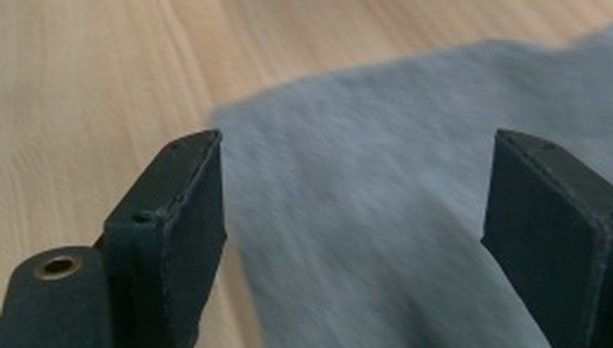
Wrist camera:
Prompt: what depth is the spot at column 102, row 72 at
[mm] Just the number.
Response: 188

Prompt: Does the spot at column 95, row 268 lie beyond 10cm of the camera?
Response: No.

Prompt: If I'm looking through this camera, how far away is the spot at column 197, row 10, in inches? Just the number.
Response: 7.9

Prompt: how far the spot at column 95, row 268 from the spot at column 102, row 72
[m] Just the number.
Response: 0.140

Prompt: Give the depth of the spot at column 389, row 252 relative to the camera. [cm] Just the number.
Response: 14.4

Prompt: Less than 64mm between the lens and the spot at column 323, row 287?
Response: No.

